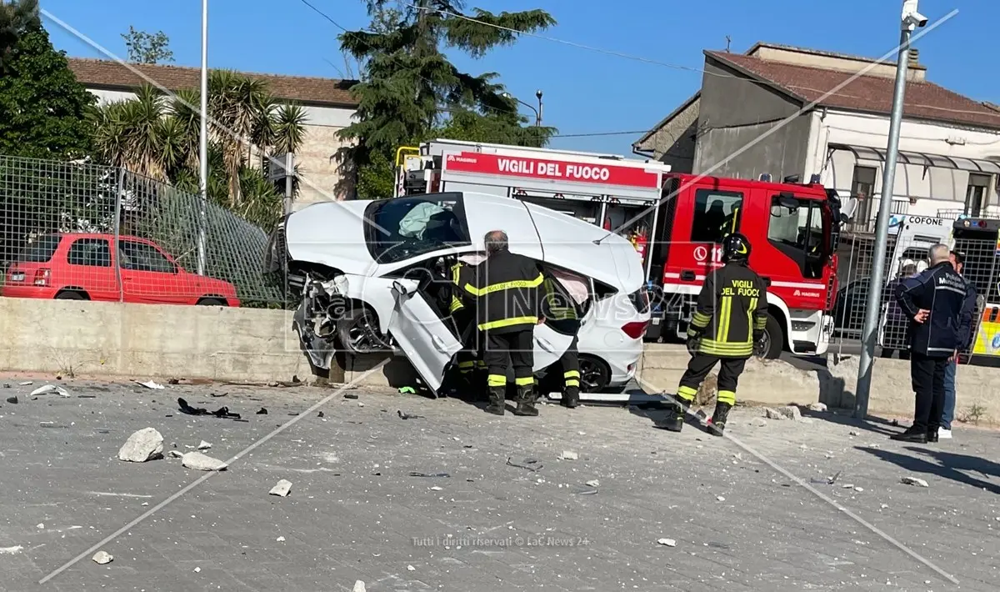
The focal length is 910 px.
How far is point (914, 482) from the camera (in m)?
6.82
